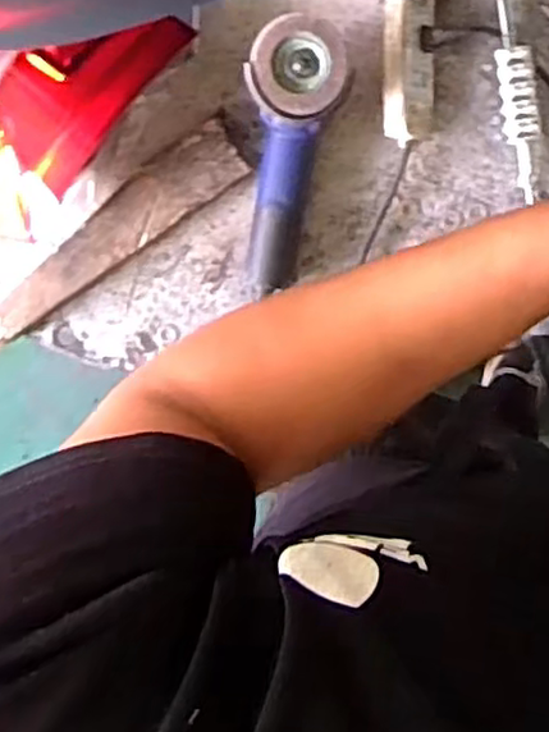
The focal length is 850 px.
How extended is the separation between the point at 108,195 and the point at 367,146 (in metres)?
0.30

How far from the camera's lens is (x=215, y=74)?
968 millimetres

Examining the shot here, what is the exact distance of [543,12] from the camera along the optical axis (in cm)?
90.6

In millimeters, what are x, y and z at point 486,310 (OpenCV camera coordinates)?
(102, -27, 399)

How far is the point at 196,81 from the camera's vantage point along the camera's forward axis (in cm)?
97.0

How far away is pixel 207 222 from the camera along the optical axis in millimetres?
983

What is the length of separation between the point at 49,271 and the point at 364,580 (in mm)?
778

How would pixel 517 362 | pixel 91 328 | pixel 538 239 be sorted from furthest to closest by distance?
1. pixel 517 362
2. pixel 91 328
3. pixel 538 239

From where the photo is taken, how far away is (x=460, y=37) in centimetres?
91.4

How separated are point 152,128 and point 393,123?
0.911 ft

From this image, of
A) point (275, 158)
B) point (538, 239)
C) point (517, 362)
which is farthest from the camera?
point (517, 362)

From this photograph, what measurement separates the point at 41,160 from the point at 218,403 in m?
0.63

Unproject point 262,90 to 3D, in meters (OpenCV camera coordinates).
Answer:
(-0.011, -0.280, 0.864)

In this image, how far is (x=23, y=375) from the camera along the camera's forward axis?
173.7 centimetres

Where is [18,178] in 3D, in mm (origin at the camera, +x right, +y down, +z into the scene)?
(-286, -210, 974)

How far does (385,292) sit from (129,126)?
643mm

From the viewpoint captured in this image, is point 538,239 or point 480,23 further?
point 480,23

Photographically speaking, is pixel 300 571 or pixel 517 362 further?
pixel 517 362

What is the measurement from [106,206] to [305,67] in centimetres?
28.0

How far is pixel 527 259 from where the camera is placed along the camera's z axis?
0.39 m

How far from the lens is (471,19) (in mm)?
921

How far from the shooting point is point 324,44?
845 millimetres

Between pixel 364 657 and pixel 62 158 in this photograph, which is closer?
pixel 364 657
